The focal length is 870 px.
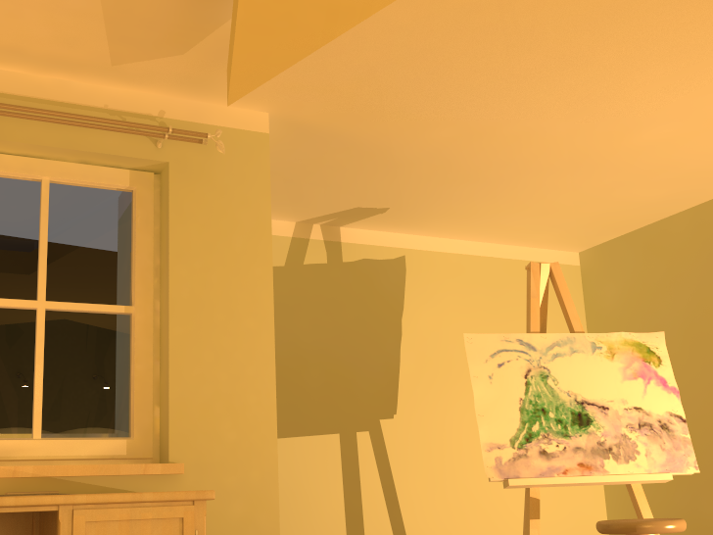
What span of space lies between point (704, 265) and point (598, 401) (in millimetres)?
1759

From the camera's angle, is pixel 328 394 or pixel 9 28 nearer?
pixel 9 28

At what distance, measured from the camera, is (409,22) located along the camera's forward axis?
10.8 ft

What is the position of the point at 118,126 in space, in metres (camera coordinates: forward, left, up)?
(3.61, 0.99, 0.59)

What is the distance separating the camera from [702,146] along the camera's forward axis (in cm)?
463

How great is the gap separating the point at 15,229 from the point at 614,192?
135 inches

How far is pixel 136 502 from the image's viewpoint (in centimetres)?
257

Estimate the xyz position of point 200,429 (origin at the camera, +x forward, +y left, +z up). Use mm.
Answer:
(3436, 626, -650)

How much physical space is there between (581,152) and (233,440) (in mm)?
2400

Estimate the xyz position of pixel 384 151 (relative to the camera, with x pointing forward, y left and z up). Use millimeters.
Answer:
(4463, -141, 589)

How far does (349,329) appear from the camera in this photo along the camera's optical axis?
5.46 meters

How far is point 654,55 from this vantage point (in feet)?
12.0

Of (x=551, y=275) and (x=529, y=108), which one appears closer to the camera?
(x=529, y=108)

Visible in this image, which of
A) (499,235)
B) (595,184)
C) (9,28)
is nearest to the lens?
(9,28)

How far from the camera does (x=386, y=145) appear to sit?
14.4 ft

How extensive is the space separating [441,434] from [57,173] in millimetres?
3049

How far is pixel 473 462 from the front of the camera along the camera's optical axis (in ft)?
18.5

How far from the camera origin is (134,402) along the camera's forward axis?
3471 millimetres

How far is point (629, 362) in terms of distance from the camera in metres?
4.31

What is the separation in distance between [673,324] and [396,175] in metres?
2.18

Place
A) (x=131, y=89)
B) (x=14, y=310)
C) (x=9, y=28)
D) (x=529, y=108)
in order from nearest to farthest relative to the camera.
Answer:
(x=9, y=28), (x=14, y=310), (x=131, y=89), (x=529, y=108)

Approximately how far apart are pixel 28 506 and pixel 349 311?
10.5 feet
